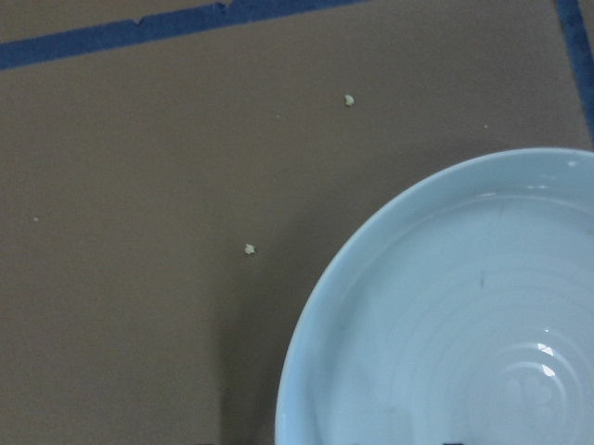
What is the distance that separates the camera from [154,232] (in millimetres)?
158

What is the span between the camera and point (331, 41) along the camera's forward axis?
0.167 meters

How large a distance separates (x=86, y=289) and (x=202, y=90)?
0.084 meters

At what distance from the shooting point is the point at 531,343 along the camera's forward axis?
0.531 ft

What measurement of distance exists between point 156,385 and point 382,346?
0.083 m

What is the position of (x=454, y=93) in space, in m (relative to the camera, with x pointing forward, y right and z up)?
(0.170, 0.062, 0.052)

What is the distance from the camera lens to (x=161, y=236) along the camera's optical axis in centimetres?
15.8

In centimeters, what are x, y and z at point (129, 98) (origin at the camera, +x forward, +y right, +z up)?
(15.9, -6.2, 4.7)

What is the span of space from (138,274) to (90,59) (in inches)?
3.21

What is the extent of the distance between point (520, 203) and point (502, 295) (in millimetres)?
35

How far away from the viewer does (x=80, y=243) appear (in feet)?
0.510

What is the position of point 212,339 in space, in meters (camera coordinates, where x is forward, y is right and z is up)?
(0.158, -0.031, -0.042)

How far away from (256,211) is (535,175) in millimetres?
103

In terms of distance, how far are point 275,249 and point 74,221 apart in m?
0.073

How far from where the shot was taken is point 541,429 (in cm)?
16.0

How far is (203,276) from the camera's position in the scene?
0.158m

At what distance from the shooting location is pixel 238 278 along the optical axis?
15.9 centimetres

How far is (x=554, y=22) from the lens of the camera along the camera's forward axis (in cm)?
17.6
